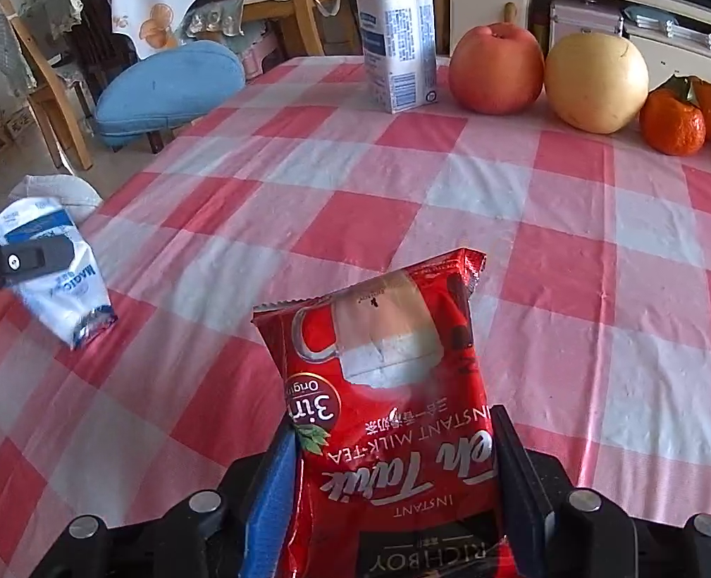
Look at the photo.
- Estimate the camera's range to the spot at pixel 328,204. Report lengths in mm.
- 255 mm.
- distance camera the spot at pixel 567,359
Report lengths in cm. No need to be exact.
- 16 cm.
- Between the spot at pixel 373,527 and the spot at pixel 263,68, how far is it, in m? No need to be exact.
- 1.93 m.
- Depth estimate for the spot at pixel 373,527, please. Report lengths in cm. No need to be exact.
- 9 cm.
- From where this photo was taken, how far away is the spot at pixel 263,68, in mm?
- 1680 mm.
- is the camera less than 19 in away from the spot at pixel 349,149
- Yes.
